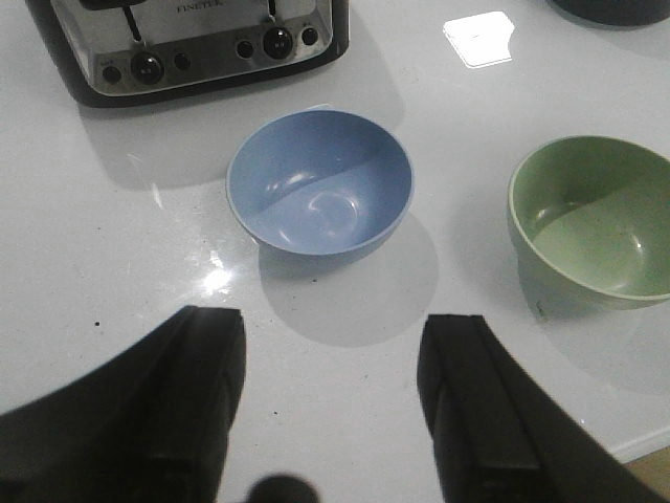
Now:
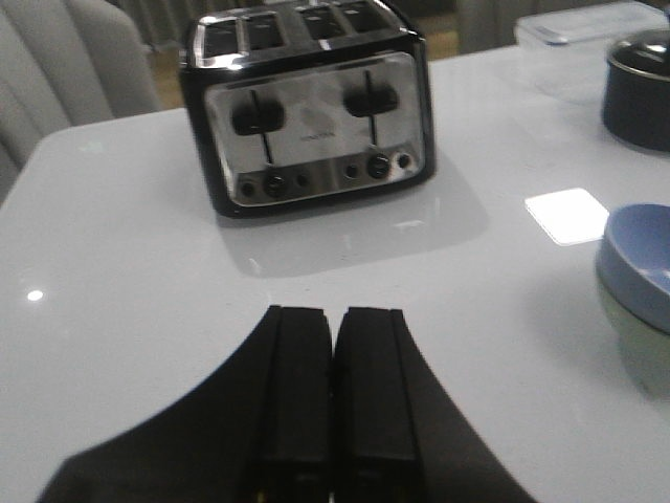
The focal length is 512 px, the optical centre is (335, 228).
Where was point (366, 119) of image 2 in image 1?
out of view
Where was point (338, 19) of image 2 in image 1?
out of view
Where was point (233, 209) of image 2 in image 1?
[96, 97]
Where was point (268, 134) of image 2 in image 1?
[131, 7]
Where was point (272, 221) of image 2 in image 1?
[150, 110]
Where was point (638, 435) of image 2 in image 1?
[529, 364]
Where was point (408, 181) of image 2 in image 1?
[316, 60]
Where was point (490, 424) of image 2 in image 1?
[392, 360]
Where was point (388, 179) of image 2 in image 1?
[291, 59]
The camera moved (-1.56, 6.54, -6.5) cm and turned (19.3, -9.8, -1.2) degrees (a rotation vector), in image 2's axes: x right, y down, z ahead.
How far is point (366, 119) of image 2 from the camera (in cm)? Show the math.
Same point in image 1: out of view, so can't triangulate
Estimated depth ≈ 53.7 cm
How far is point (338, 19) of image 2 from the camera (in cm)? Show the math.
Same point in image 1: out of view, so can't triangulate
Estimated depth ≈ 59.5 cm
